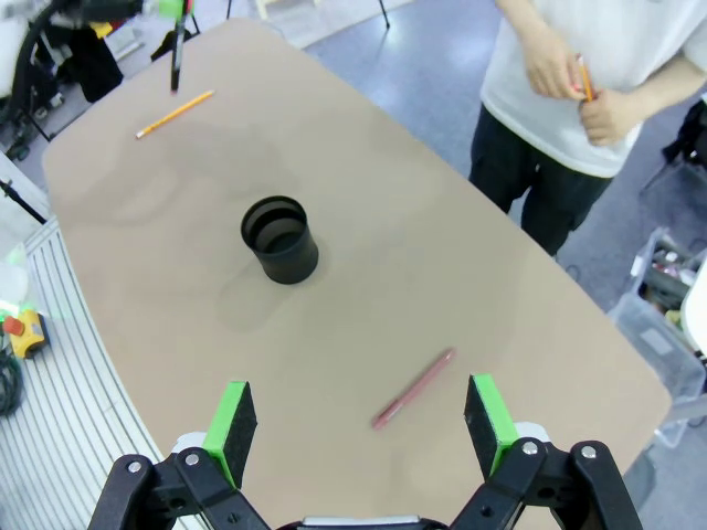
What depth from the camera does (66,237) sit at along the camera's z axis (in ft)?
2.009

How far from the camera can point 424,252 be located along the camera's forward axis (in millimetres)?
555

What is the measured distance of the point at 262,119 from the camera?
0.672 meters

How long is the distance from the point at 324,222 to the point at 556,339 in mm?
369

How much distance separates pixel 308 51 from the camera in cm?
210.4

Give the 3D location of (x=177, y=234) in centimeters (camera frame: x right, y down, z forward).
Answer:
(-27.9, -6.6, 59.4)

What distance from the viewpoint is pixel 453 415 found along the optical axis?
1.542 feet

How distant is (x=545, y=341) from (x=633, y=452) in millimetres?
216

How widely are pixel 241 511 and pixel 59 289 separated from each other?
90.1cm

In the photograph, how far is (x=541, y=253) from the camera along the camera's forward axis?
54.1 cm

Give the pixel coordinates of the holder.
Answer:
[280,239]

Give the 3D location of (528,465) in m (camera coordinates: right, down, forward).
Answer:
(0.043, 0.047, 0.085)

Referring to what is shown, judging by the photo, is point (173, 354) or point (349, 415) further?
point (173, 354)

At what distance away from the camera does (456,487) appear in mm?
435

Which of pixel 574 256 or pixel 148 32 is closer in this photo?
pixel 574 256

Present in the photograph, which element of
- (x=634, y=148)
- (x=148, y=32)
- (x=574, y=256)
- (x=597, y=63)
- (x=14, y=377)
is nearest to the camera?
(x=597, y=63)

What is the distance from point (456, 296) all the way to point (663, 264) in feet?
4.148

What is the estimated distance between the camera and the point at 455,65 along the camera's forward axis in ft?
6.511
